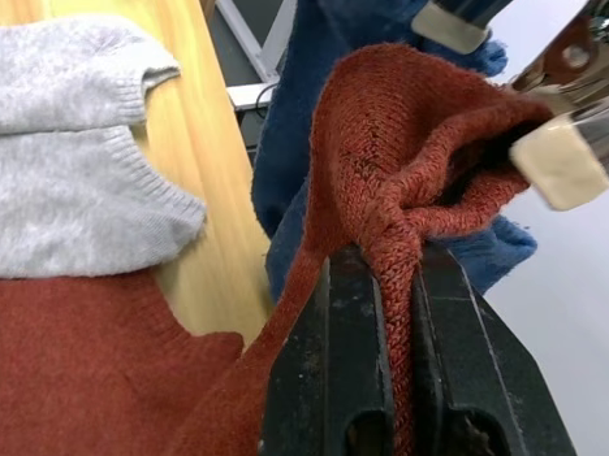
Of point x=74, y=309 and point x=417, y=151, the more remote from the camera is point x=74, y=309.
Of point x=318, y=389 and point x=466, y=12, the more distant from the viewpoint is point x=466, y=12.
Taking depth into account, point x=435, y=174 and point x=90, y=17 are 29.3 centimeters apart.
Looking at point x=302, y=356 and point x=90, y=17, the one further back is point x=90, y=17.
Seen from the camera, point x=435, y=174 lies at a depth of 9.0 centimeters.
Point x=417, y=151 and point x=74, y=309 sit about 19.7 centimeters from each other.
